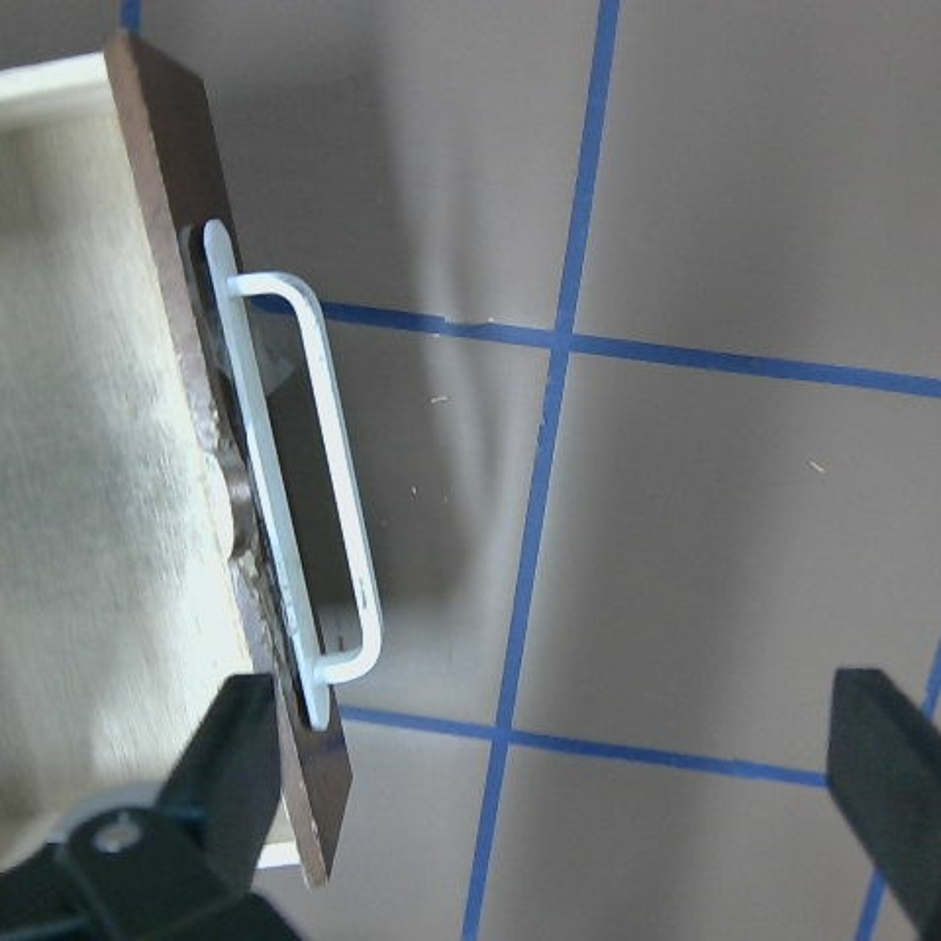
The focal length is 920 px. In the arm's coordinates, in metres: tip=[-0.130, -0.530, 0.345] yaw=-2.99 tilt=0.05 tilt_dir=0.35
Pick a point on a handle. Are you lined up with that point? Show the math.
Handle: at (347, 500)
Going straight down, the gripper lands at: (550, 403)
Offset right in the picture ≈ -0.077 m
Offset up in the picture ≈ -0.016 m
Picture right, in the arm's axes = (cos(yaw), sin(yaw)) = (cos(-2.99), sin(-2.99)) = (-0.989, -0.151)
Picture up, in the arm's axes = (-sin(yaw), cos(yaw)) = (0.151, -0.989)
Move = offset right × picture right + offset up × picture up = -0.077 × (-0.989, -0.151) + (-0.016) × (0.151, -0.989) = (0.074, 0.027) m
Target = tip + move = (-0.130, -0.530) + (0.074, 0.027) = (-0.056, -0.503) m
Distance to move = √(0.074² + 0.027²) = 0.079 m
Lined up (within 0.02 m)? 0.079 ≥ 0.02, so no
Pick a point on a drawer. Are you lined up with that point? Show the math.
Drawer: at (42, 491)
Going straight down, the gripper lands at: (550, 403)
Offset right in the picture ≈ -0.217 m
Offset up in the picture ≈ -0.018 m
Picture right, in the arm's axes = (cos(yaw), sin(yaw)) = (cos(-2.99), sin(-2.99)) = (-0.989, -0.151)
Picture up, in the arm's axes = (-sin(yaw), cos(yaw)) = (0.151, -0.989)
Move = offset right × picture right + offset up × picture up = -0.217 × (-0.989, -0.151) + (-0.018) × (0.151, -0.989) = (0.212, 0.051) m
Target = tip + move = (-0.130, -0.530) + (0.212, 0.051) = (0.082, -0.479) m
Distance to move = √(0.212² + 0.051²) = 0.218 m
Lined up (within 0.02 m)? 0.218 ≥ 0.02, so no
